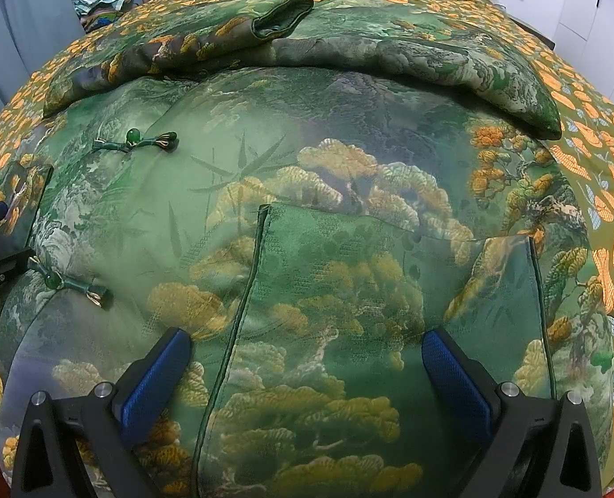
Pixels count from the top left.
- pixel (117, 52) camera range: 0.174 meters
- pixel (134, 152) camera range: 0.136 meters
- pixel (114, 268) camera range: 0.099 meters
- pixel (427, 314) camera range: 0.092 meters
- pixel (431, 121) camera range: 0.130 meters
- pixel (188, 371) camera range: 0.083 meters
